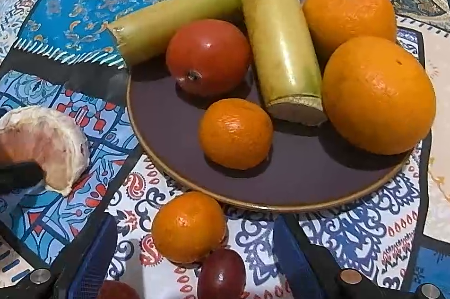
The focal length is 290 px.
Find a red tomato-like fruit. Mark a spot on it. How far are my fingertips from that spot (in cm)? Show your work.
Where the fingertips would meet: at (195, 228), depth ~ 12.9 cm
Red tomato-like fruit: at (209, 57), depth ~ 15.7 cm
Ahead = object depth - fingertip depth = 15.7 - 12.9 = 2.8 cm
Right of the fingertips ~ 0.8 cm
Down from the fingertips ~ -8.7 cm
Distance = sqrt(ahead**2 + right**2 + down**2) = sqrt(2.8**2 + 0.8**2 + (-8.7)**2) = 9.2 cm
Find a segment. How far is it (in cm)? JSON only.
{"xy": [37, 145], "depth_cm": 17.6}
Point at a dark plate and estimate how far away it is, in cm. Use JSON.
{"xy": [297, 175], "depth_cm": 14.4}
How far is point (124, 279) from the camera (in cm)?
13.3
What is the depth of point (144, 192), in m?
0.159
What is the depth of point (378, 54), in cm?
11.3
